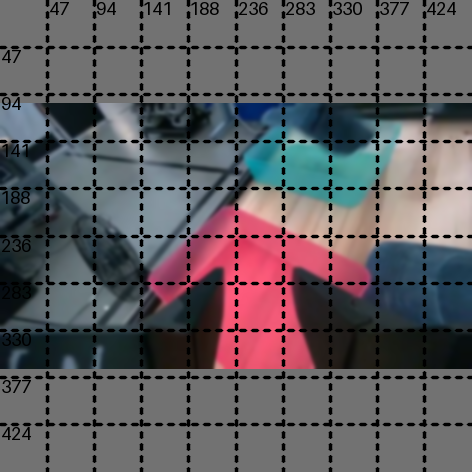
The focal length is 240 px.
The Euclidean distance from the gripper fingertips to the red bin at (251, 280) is 11.0 in.
